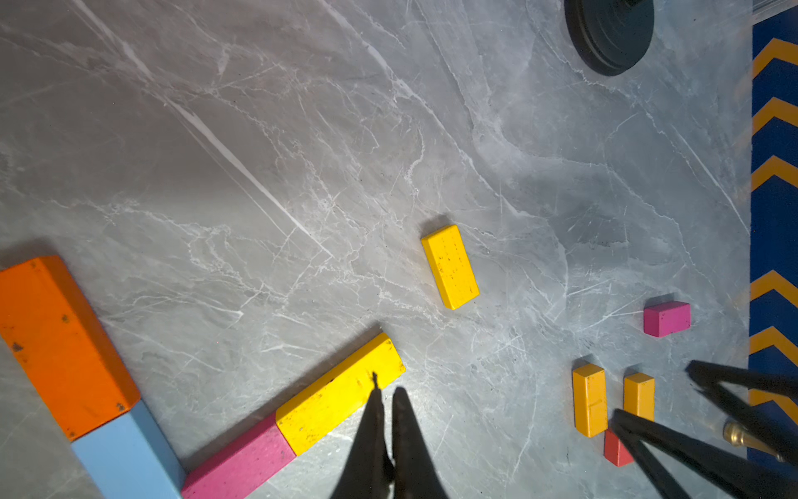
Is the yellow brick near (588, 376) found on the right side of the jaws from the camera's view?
Yes.
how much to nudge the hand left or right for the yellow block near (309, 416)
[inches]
Roughly 2.2 inches left.
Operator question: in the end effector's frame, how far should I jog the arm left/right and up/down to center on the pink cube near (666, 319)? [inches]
Go 12.5 inches right and 5.1 inches down.
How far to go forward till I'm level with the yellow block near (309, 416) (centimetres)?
Around 5.9 centimetres to go.
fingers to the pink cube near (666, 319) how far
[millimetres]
The pink cube near (666, 319) is 392 millimetres away.
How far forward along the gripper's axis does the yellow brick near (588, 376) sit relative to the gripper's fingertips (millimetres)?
Roughly 132 millimetres ahead of the tips.
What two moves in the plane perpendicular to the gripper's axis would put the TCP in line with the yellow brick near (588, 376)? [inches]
Shift 7.8 inches right and 5.9 inches down.
